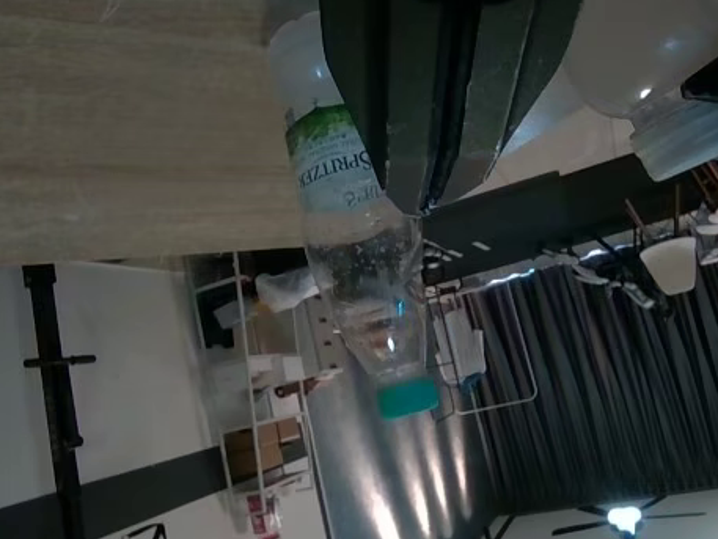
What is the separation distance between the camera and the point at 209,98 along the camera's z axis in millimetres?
375

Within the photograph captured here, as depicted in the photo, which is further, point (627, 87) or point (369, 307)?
point (369, 307)

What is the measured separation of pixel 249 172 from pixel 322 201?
0.206m

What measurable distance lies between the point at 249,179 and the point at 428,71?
1.529 feet

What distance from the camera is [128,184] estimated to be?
1.574 ft

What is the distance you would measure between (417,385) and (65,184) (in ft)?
1.002

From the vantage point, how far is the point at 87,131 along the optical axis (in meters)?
0.385

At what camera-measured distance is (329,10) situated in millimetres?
69

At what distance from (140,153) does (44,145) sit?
61 millimetres

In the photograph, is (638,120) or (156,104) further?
(156,104)

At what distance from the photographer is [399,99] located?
0.247ft

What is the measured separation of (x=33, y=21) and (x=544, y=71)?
0.901 ft

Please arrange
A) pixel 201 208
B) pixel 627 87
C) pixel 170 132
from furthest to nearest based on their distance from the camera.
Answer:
1. pixel 201 208
2. pixel 170 132
3. pixel 627 87

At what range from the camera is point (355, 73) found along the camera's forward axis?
0.074 meters

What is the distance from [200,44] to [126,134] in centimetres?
11.0

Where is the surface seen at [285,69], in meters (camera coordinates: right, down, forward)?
(-0.038, -0.105, 0.328)

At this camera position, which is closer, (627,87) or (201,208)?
(627,87)

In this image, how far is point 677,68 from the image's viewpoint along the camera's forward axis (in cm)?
21.8

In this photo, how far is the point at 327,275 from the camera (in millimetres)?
317

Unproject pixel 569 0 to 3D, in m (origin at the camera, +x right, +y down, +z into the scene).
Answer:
(0.023, -0.029, 0.066)

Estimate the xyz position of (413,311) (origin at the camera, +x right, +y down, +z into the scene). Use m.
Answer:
(0.028, 0.021, 0.316)

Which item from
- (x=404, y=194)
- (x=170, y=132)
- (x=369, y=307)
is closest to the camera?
(x=404, y=194)

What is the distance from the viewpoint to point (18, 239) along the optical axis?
0.553m
